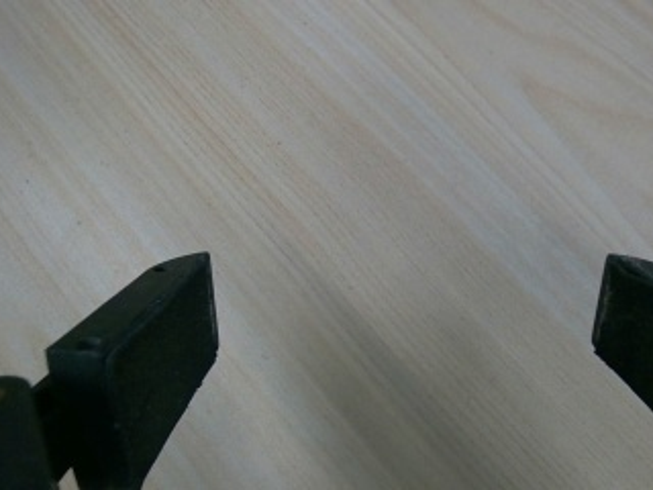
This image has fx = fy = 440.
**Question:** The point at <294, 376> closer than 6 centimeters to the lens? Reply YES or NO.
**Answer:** NO

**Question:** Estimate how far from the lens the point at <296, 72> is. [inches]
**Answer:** 6.2

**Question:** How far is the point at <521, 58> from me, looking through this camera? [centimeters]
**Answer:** 15.1

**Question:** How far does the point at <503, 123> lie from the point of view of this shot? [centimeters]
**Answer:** 14.7

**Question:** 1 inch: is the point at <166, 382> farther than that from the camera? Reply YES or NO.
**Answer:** YES

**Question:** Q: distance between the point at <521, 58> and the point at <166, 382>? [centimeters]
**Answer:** 15.1

